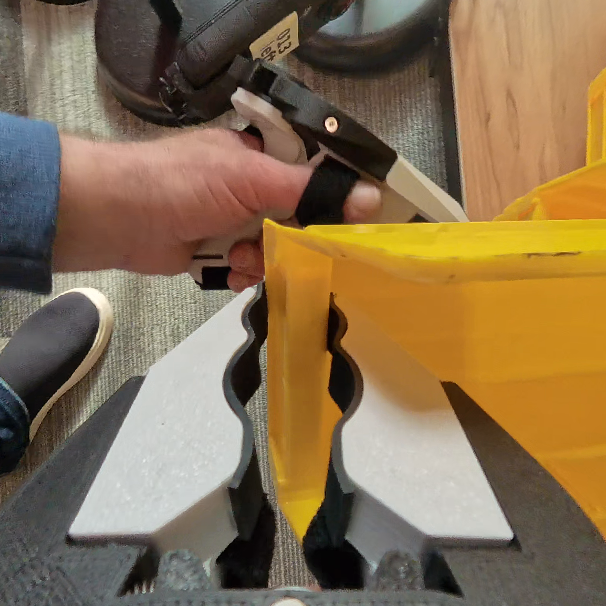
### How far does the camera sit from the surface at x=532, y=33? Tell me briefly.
Estimated at 0.461 meters.

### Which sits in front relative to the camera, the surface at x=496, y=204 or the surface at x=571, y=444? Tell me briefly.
The surface at x=571, y=444 is closer.

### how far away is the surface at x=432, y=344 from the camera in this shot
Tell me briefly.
Somewhere near 0.196 meters.

